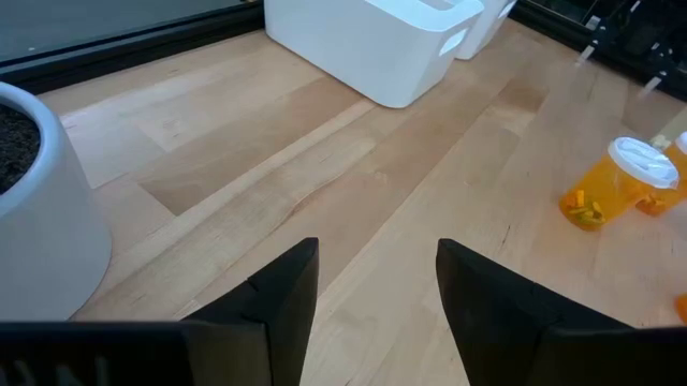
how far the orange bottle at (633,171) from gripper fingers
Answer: 23.0 cm
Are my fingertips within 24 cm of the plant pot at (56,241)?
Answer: yes
